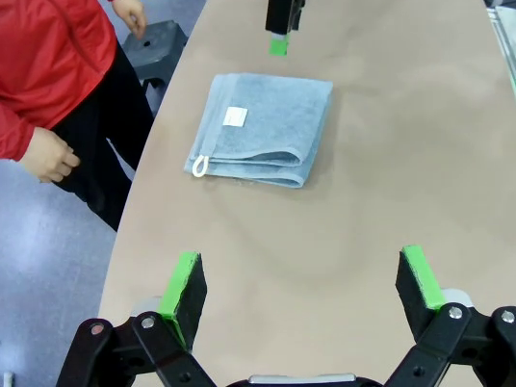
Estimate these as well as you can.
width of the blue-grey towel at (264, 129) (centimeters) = 18.8
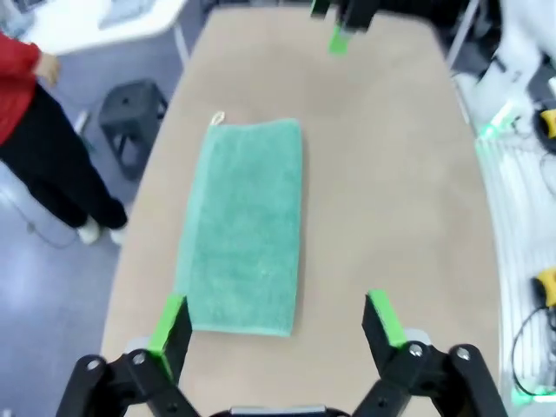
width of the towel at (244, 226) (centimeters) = 17.6
